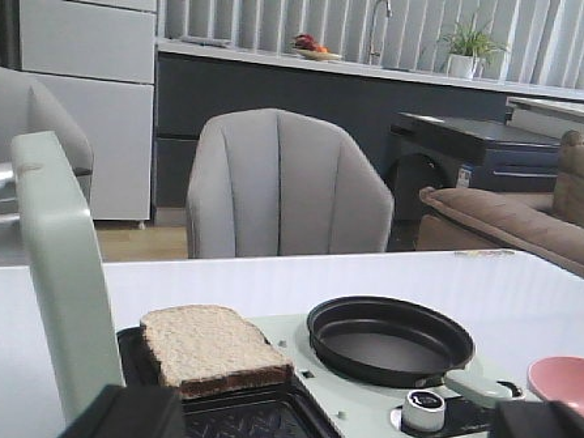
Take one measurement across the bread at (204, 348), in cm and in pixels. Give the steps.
Physical span ≈ 9.8 cm
Endpoints: (153, 357), (264, 339)
Span in the image = sqrt((264 - 153)^2 + (357 - 339)^2) = 112 px
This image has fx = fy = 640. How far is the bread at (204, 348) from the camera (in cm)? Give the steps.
Distance = focal length * physical span / span in the image = 640 * 9.8 / 112 = 56.0 cm
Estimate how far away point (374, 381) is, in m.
0.560
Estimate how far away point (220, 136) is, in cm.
141.1
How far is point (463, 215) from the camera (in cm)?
195.6
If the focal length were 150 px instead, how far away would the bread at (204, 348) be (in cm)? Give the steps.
Distance = focal length * physical span / span in the image = 150 * 9.8 / 112 = 13.1 cm
